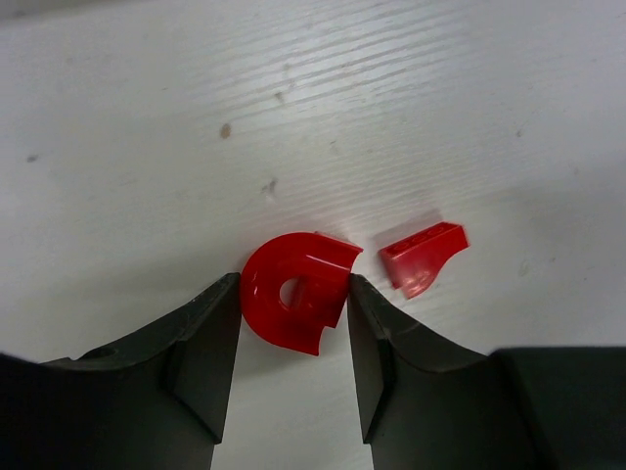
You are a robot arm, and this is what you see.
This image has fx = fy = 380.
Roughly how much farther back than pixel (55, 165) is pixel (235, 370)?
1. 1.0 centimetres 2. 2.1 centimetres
2

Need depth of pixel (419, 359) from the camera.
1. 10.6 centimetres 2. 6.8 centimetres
2

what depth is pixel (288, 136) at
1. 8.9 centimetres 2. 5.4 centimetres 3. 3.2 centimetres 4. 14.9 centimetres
4

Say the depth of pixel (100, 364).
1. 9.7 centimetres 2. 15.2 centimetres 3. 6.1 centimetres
3

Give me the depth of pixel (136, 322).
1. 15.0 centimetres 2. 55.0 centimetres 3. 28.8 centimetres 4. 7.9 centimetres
1

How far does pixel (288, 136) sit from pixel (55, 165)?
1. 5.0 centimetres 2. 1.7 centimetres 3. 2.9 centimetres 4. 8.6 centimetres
4

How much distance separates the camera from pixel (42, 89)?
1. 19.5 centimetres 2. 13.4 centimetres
2

